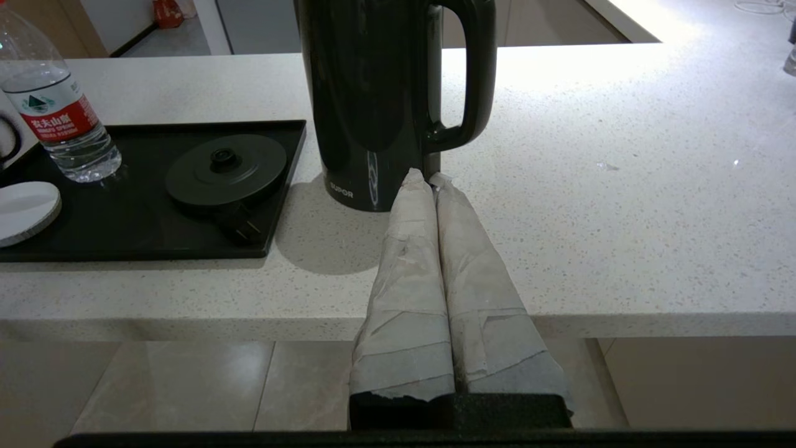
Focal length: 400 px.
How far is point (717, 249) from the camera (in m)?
0.38
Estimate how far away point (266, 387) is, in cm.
117.8
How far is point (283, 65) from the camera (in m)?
0.69
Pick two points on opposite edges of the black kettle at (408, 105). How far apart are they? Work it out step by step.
Actual span ≈ 16.4 cm
Opposite edges: (312, 105), (490, 105)
Span in pixels = 490 - 312 = 178 px
